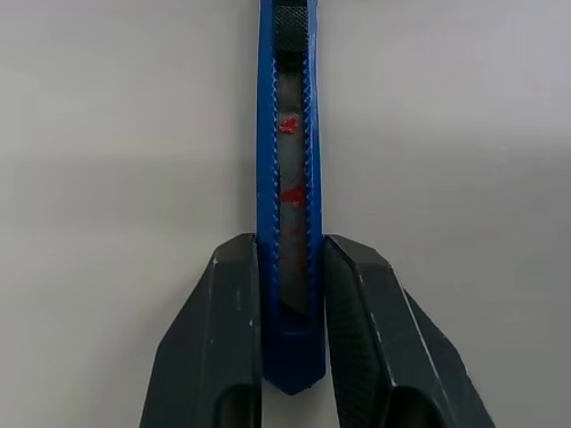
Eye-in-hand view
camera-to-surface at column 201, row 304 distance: 70mm
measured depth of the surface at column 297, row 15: 110mm
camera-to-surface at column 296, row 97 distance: 107mm
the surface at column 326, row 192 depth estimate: 107mm
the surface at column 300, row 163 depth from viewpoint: 101mm
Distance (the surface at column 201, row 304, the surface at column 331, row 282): 26mm
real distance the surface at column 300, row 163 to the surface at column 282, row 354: 41mm
